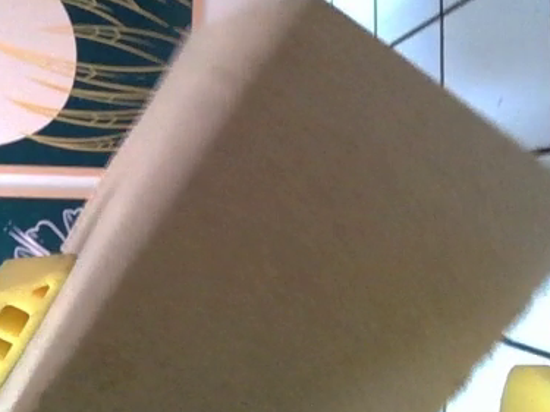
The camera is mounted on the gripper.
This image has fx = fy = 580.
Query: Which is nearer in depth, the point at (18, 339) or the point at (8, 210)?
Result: The closer one is the point at (18, 339).
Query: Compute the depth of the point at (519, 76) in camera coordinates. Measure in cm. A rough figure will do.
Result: The camera is 32 cm from the point at (519, 76).
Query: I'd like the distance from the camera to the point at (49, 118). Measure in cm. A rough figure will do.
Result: 76 cm or so.
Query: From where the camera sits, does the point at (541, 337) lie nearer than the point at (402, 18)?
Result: yes
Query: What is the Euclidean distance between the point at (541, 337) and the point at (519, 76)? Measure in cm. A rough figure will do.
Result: Roughly 13 cm in a straight line.
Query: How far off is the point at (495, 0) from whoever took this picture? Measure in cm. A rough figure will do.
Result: Roughly 34 cm from the viewpoint.
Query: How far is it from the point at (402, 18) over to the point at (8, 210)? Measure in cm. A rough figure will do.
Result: Estimated: 56 cm.
